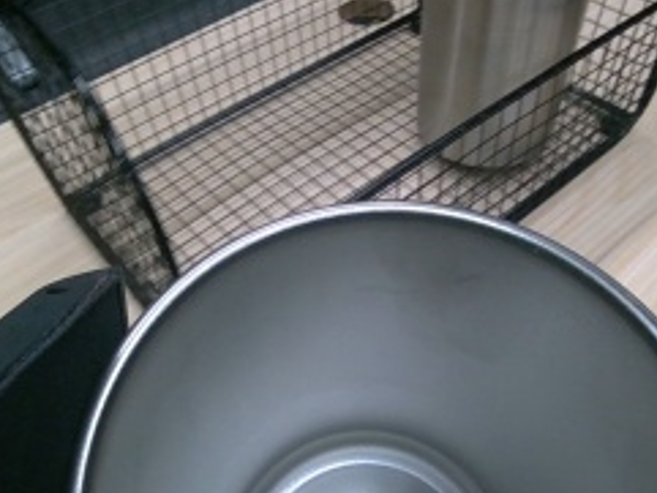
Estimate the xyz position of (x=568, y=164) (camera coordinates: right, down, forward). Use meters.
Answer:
(0.151, -0.051, 0.369)

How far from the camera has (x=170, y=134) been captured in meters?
0.427

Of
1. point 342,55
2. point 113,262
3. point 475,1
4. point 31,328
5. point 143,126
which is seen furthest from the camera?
point 342,55

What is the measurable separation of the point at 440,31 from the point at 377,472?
27.4 cm

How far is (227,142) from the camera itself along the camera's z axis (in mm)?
416

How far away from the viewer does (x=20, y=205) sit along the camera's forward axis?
0.389m

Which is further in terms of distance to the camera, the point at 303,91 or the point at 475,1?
the point at 303,91

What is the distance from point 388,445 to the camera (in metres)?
0.101

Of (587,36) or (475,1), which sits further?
(587,36)

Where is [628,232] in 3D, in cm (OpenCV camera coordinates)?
(17.3, -0.8, 33.7)

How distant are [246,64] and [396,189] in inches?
7.29

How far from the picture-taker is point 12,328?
0.241ft

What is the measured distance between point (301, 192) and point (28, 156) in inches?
7.90

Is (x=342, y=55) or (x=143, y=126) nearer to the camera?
(x=143, y=126)

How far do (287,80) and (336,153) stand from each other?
0.089 m

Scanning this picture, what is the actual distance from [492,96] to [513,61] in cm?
2.5

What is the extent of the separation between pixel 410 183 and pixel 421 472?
0.288m

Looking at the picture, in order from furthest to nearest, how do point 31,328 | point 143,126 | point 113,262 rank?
point 143,126, point 113,262, point 31,328

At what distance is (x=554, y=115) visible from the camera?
352mm

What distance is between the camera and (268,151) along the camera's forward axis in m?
0.407

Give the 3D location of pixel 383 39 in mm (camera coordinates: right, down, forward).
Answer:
(45, -167, 484)

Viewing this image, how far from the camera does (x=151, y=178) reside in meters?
0.398

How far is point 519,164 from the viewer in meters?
0.370
